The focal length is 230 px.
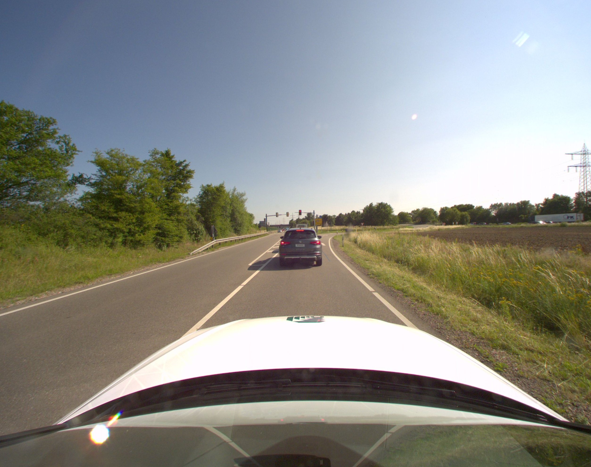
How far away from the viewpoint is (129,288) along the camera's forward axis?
6379 mm

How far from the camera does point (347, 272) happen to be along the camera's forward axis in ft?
26.0

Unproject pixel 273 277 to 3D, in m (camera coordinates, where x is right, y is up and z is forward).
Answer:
(-0.71, -1.39, 7.41)

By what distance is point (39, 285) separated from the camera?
6.94m

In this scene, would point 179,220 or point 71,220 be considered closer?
point 71,220

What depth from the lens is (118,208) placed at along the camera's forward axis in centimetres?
1483

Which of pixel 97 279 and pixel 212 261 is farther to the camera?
pixel 212 261

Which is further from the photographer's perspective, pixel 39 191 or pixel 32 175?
pixel 39 191

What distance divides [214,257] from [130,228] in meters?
5.32

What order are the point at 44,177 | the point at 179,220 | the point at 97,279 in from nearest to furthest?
1. the point at 97,279
2. the point at 44,177
3. the point at 179,220

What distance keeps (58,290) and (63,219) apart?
18.4 ft

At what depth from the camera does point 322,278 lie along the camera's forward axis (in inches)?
280

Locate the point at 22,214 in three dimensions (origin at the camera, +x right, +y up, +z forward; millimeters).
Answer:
(-11351, 798, 9848)

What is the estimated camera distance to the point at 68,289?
6.54m

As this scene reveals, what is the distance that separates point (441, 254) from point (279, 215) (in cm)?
6269

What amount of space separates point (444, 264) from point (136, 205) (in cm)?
1587

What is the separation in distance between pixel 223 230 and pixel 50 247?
21.6 meters

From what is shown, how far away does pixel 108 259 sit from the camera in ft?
34.2

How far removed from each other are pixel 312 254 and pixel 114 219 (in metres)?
14.0

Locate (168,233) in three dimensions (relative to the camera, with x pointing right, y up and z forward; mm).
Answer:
(-8984, -1, 16494)

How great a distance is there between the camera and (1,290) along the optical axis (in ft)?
20.2

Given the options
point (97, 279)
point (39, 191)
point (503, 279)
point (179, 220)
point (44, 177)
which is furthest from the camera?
point (179, 220)

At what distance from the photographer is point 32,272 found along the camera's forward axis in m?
7.40
